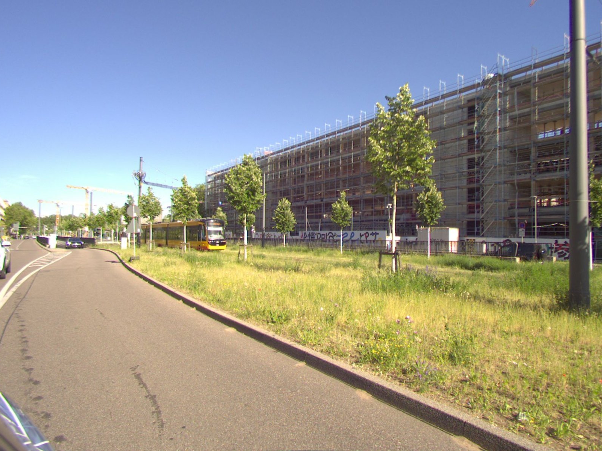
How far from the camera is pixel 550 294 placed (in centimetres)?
1006

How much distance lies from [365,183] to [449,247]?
21.9 metres

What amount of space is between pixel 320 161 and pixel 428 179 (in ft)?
197

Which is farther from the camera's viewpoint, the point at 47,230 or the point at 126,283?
the point at 47,230

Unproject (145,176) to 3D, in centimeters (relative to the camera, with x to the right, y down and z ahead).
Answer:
(-1655, -506, 4040)

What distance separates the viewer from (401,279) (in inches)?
416

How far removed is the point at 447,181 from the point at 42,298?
48.7 metres

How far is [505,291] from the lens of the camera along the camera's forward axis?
403 inches

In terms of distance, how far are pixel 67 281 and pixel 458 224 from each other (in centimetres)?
4546

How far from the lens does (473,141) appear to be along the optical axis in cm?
5111

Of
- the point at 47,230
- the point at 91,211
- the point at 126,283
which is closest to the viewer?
the point at 126,283

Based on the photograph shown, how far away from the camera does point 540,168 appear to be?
133 ft

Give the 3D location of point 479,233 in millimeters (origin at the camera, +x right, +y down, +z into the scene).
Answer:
(24088, 1107, 49962)

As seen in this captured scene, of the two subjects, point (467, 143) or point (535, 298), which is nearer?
point (535, 298)

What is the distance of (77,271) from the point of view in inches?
671

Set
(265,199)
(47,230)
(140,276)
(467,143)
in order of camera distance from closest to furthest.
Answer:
(140,276) < (265,199) < (467,143) < (47,230)

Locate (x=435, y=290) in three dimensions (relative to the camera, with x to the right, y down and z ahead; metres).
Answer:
(3.46, 1.63, 9.58)

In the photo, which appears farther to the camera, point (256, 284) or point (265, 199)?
point (265, 199)

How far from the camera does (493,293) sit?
9778 millimetres

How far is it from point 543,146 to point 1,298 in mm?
47179

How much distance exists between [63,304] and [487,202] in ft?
152

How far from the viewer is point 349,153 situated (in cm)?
6344

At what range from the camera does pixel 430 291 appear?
9694mm
